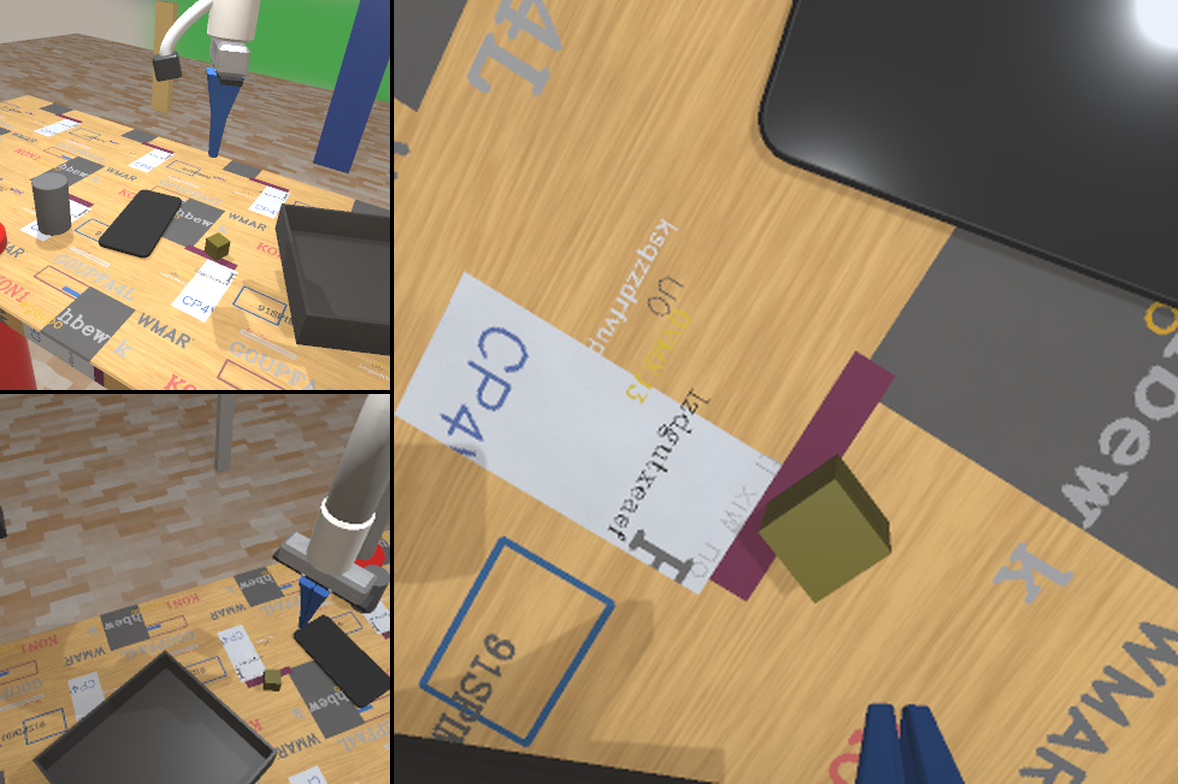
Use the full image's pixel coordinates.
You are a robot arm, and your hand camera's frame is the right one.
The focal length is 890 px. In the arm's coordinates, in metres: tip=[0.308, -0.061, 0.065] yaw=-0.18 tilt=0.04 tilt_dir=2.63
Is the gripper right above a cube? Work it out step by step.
Cube: at (825, 528)
Where the gripper would land: (877, 437)
Offset right in the image ~ -0.012 m
Offset up in the image ~ -0.018 m
Image right, in the arm's axes = (cos(yaw), sin(yaw)) = (cos(-0.18), sin(-0.18)) = (0.984, -0.179)
Image up, in the arm's axes = (-sin(yaw), cos(yaw)) = (0.179, 0.984)
Move = offset right * image right + offset up * image up = -0.012 * (0.984, -0.179) + (-0.018) * (0.179, 0.984) = (-0.015, -0.016) m
Target = tip + move = (0.308, -0.061) + (-0.015, -0.016) = (0.293, -0.077) m
Length of the move = sqrt((-0.015)**2 + (-0.016)**2) = 0.022 m
Lined up (within 0.02 m)? 0.022 >= 0.02, so no
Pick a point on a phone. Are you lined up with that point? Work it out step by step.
Phone: at (1134, 117)
Where the gripper would land: (877, 437)
Offset right in the image ~ 0.056 m
Offset up in the image ~ 0.081 m
Image right, in the arm's axes = (cos(yaw), sin(yaw)) = (cos(-0.18), sin(-0.18)) = (0.984, -0.179)
Image up, in the arm's axes = (-sin(yaw), cos(yaw)) = (0.179, 0.984)
Move = offset right * image right + offset up * image up = 0.056 * (0.984, -0.179) + 0.081 * (0.179, 0.984) = (0.070, 0.070) m
Target = tip + move = (0.308, -0.061) + (0.070, 0.070) = (0.378, 0.009) m
Length of the move = sqrt(0.070**2 + 0.070**2) = 0.099 m
Lined up (within 0.02 m)? 0.099 >= 0.02, so no
